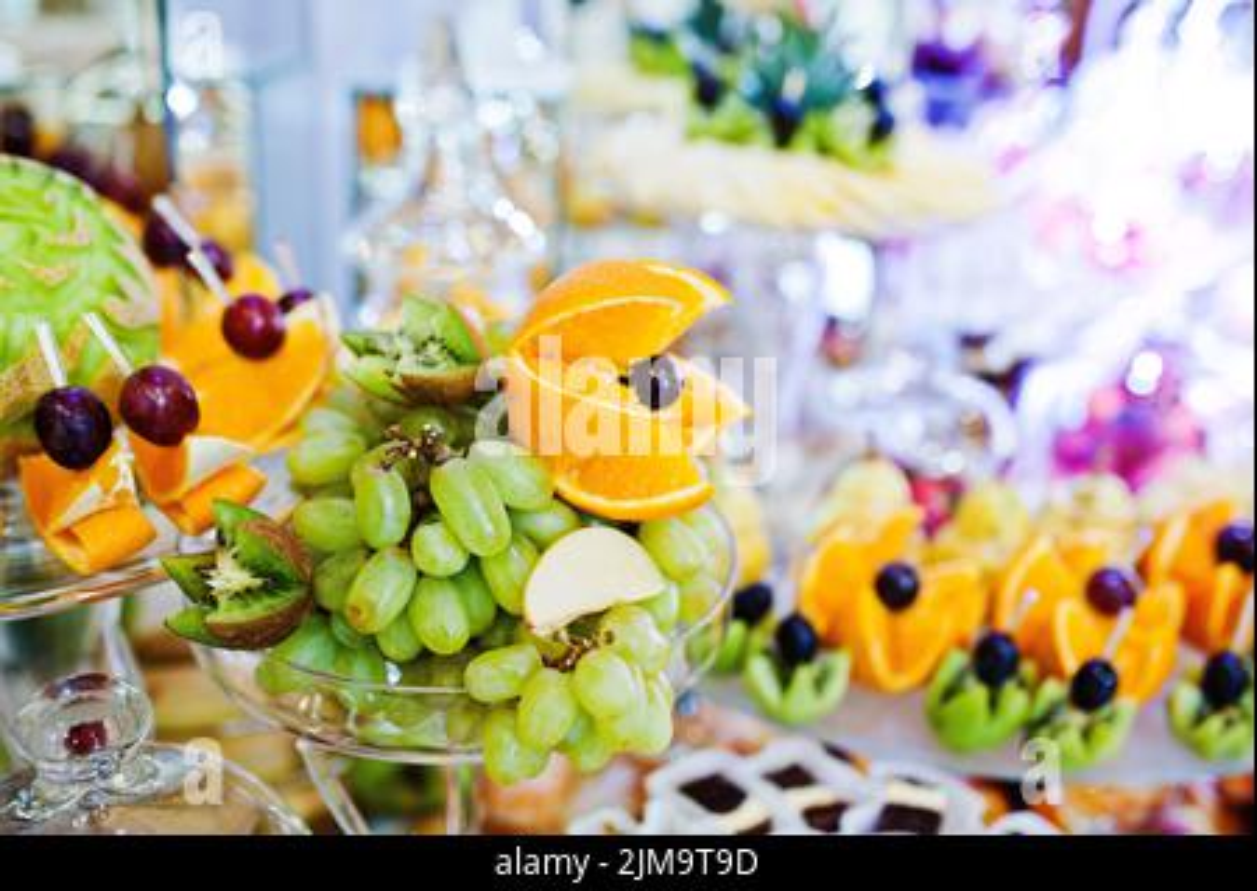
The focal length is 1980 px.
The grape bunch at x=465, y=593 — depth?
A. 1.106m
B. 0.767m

B. 0.767m

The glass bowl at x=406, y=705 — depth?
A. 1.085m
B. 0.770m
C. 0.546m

B. 0.770m

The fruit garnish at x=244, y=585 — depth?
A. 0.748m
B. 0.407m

A. 0.748m

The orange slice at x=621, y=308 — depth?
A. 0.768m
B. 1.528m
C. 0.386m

A. 0.768m

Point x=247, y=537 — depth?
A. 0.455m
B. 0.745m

B. 0.745m

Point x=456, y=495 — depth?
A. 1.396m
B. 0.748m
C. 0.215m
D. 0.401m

B. 0.748m

